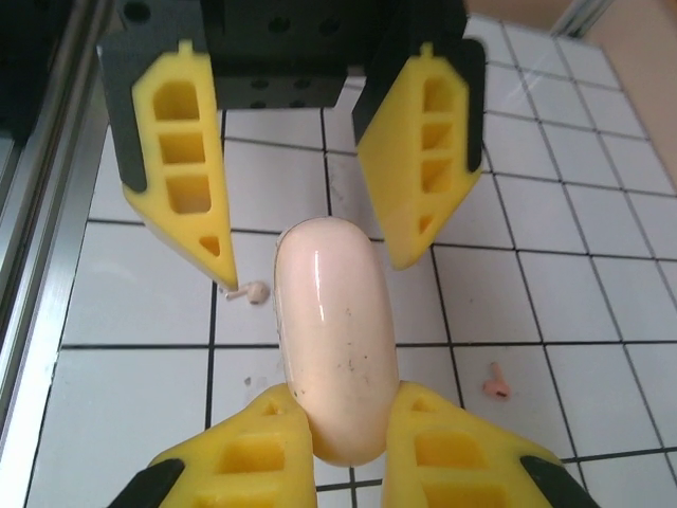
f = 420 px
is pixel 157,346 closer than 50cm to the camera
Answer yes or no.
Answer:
Yes.
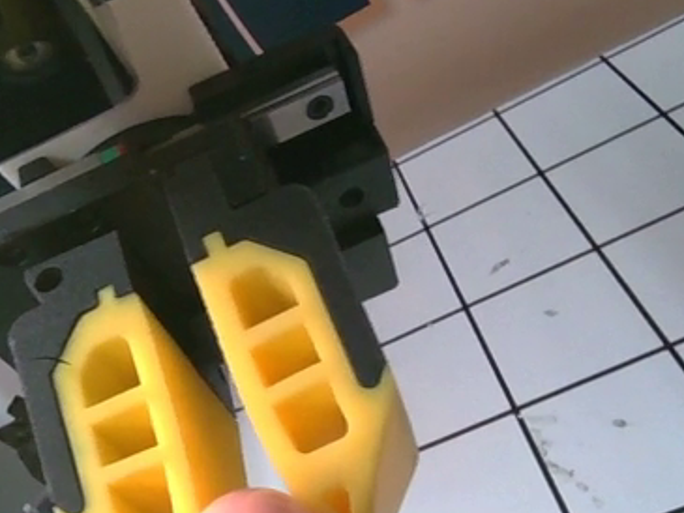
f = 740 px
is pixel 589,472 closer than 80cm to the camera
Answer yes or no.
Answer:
Yes.
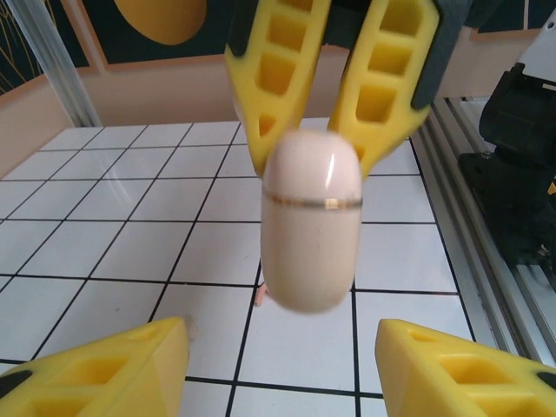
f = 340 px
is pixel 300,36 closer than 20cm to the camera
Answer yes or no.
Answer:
Yes.
